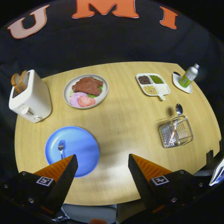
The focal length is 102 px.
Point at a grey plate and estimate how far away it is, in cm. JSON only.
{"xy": [99, 99], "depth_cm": 40.9}
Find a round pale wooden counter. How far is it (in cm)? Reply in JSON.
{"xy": [125, 115], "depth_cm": 37.4}
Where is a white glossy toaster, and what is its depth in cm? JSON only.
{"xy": [30, 98], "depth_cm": 26.5}
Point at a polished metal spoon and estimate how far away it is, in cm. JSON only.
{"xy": [178, 109], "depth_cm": 31.2}
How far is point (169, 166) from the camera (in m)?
0.271
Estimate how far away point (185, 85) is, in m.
0.385
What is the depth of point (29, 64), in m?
0.440
